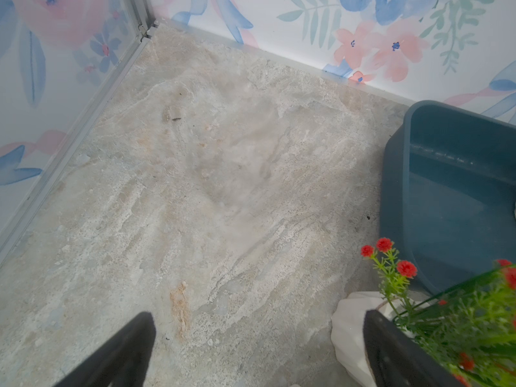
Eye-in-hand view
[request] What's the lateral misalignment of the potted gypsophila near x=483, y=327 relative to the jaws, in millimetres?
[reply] 124 millimetres right
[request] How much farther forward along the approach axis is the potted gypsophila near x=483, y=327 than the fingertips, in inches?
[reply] ~0.6 inches
